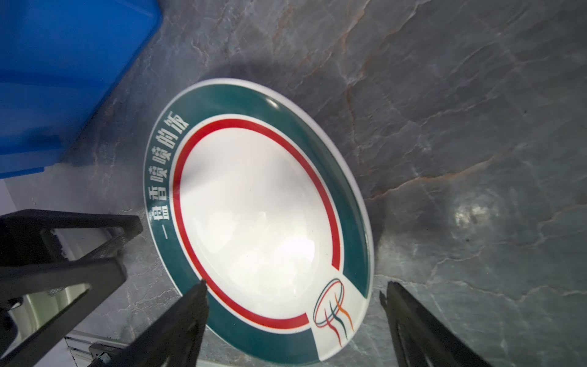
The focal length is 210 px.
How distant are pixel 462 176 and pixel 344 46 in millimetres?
88

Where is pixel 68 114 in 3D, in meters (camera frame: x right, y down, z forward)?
(-0.241, -0.061, 0.216)

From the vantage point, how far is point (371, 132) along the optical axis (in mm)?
117

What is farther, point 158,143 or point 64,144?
point 64,144

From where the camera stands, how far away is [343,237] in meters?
0.119

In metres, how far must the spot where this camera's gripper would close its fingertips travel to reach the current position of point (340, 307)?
0.050

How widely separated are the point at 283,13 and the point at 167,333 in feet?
0.508

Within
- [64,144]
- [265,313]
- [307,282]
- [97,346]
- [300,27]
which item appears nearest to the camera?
[300,27]

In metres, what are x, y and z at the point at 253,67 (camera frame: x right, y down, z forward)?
(-0.030, -0.070, 0.140)

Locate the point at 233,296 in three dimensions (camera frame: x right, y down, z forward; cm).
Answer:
(-5.7, 10.0, 18.3)

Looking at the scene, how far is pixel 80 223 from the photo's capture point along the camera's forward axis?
0.167 m

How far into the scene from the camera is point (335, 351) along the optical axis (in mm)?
128

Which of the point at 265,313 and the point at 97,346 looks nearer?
the point at 265,313

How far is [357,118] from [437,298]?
4.27 inches

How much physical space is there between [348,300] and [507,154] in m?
0.106

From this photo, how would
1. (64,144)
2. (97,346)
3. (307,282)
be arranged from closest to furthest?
(307,282)
(64,144)
(97,346)

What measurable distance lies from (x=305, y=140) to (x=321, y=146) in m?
0.011

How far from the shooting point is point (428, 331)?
6.6 centimetres

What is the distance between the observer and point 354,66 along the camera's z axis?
114 mm

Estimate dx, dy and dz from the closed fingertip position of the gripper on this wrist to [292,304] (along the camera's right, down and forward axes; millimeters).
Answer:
(-2, 40, 61)

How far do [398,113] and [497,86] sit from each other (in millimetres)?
40

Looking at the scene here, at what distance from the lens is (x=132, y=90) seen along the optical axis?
203 millimetres

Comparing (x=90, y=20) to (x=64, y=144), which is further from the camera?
(x=64, y=144)

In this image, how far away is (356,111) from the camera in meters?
0.118

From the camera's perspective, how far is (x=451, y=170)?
10.4cm

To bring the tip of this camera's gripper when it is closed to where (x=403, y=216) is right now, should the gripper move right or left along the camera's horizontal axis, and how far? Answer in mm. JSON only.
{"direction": "right", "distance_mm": 62}

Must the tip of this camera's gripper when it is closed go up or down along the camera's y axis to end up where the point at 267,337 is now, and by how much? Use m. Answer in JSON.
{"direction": "down", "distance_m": 0.069}
